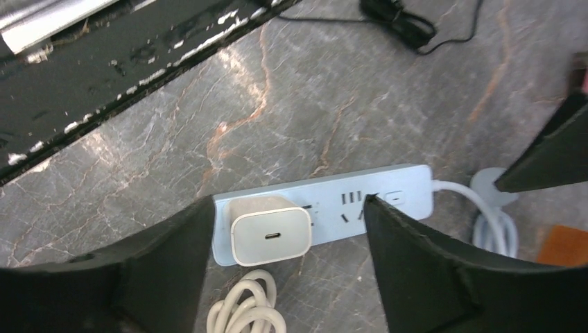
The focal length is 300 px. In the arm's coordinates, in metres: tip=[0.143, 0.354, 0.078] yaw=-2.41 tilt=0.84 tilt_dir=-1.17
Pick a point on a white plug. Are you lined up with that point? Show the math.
White plug: at (270, 222)
Where the gripper would land if lowered straight down: (260, 183)
Offset right in the picture ≈ -0.009 m (as if seen from straight overhead; perspective puts the point's pixel right of the landing spot)
Offset up in the picture ≈ -0.011 m
Picture right, in the arm's axes = (cos(yaw), sin(yaw)) = (cos(-2.41), sin(-2.41)) = (-0.744, -0.668)
Picture up, in the arm's axes = (-sin(yaw), cos(yaw)) = (0.668, -0.744)
Move = offset right * picture right + offset up * picture up = -0.009 * (-0.744, -0.668) + (-0.011) * (0.668, -0.744) = (-0.001, 0.014) m
Goal = tip + move = (0.143, 0.354) + (-0.001, 0.014) = (0.142, 0.368) m
Distance to move = sqrt((-0.001)^2 + 0.014^2) = 0.014 m
Lined up (within 0.02 m)? 0.014 < 0.02, so yes
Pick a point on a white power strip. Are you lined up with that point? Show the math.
White power strip: at (331, 195)
Where the gripper would land if lowered straight down: (260, 183)
Offset right in the picture ≈ 0.047 m
Offset up in the picture ≈ -0.010 m
Picture right, in the arm's axes = (cos(yaw), sin(yaw)) = (cos(-2.41), sin(-2.41)) = (-0.744, -0.668)
Picture up, in the arm's axes = (-sin(yaw), cos(yaw)) = (0.668, -0.744)
Move = offset right * picture right + offset up * picture up = 0.047 * (-0.744, -0.668) + (-0.010) * (0.668, -0.744) = (-0.042, -0.024) m
Goal = tip + move = (0.143, 0.354) + (-0.042, -0.024) = (0.101, 0.330) m
Distance to move = sqrt((-0.042)^2 + (-0.024)^2) = 0.048 m
Lined up (within 0.02 m)? 0.048 >= 0.02, so no
